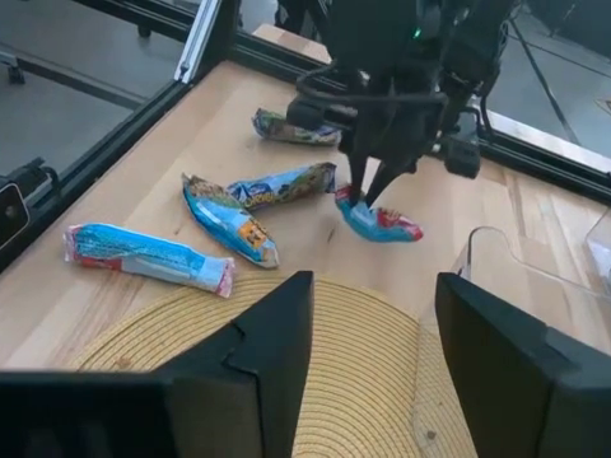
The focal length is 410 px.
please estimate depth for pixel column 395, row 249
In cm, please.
44.3 cm
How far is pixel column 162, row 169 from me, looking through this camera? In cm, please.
44.0 cm
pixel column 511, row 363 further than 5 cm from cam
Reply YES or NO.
YES
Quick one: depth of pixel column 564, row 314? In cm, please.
44.0 cm
